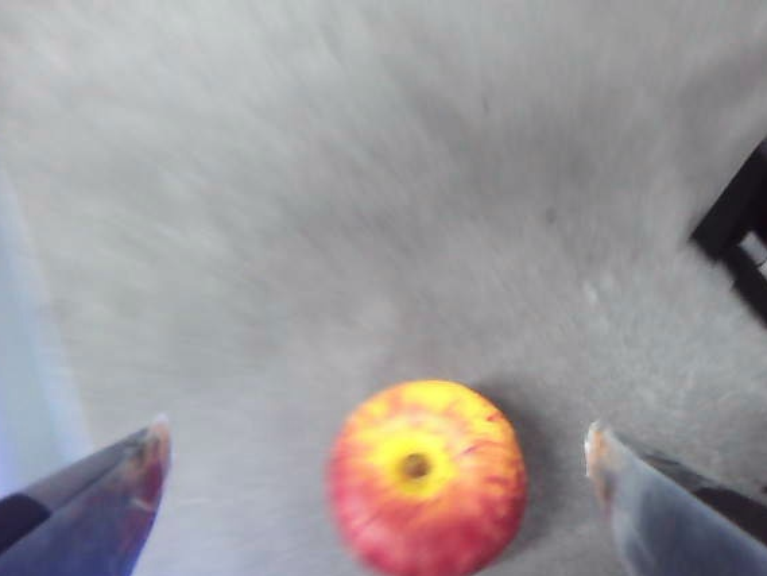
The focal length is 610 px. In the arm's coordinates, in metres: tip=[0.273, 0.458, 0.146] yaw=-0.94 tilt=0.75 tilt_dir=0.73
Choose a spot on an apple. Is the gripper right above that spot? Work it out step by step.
Apple: pixel (425, 466)
Spot straight below the gripper: (399, 476)
Offset right in the picture ≈ 0.007 m
Offset up in the picture ≈ 0.003 m
Picture right, in the arm's axes = (cos(yaw), sin(yaw)) = (cos(-0.94), sin(-0.94)) = (0.590, -0.808)
Picture up, in the arm's axes = (-sin(yaw), cos(yaw)) = (0.808, 0.590)
Move = offset right × picture right + offset up × picture up = 0.007 × (0.590, -0.808) + 0.003 × (0.808, 0.590) = (0.007, -0.004) m
Goal = tip + move = (0.273, 0.458) + (0.007, -0.004) = (0.280, 0.454) m
Length of the move = √(0.007² + (-0.004)²) = 0.008 m
Lined up (within 0.02 m)? 0.008 < 0.02, so yes
